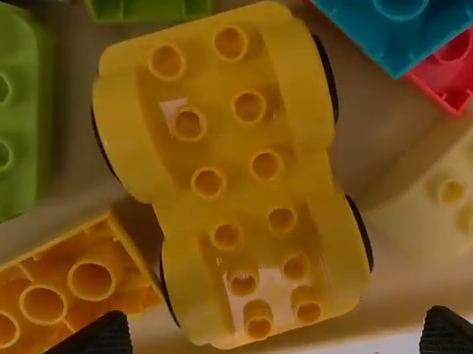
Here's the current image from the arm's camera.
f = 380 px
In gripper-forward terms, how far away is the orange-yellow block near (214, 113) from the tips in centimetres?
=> 2.5 cm
